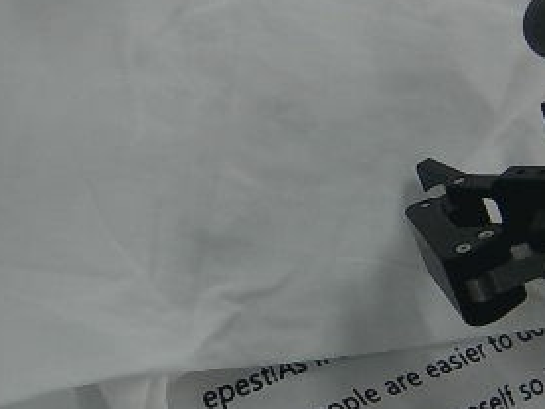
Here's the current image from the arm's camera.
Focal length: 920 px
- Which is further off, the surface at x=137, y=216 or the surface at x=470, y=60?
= surface at x=470, y=60
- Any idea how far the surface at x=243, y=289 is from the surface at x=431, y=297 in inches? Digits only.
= 3.5
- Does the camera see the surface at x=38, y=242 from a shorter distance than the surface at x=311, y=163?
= Yes
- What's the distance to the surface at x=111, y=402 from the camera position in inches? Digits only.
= 13.6
